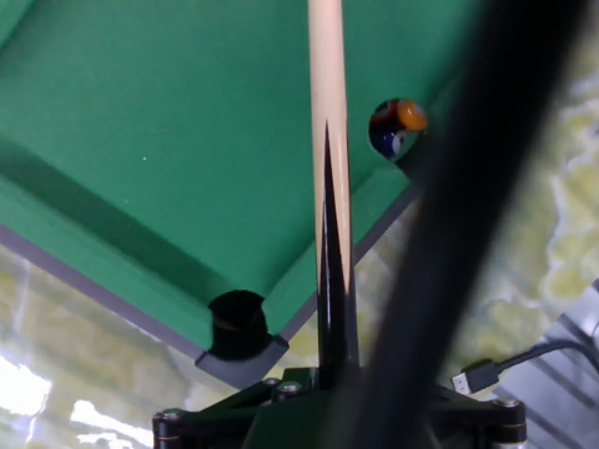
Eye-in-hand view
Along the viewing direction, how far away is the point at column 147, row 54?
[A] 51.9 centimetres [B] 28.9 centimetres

[B] 28.9 centimetres

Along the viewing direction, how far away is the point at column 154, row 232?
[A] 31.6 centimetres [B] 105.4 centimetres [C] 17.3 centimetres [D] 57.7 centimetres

[A] 31.6 centimetres

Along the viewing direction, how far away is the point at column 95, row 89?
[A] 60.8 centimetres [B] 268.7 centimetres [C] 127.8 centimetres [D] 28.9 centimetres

[D] 28.9 centimetres

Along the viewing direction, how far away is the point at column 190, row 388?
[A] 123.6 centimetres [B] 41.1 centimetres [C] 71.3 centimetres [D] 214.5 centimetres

[B] 41.1 centimetres

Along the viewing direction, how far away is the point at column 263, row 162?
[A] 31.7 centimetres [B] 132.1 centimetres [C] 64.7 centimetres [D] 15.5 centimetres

[A] 31.7 centimetres

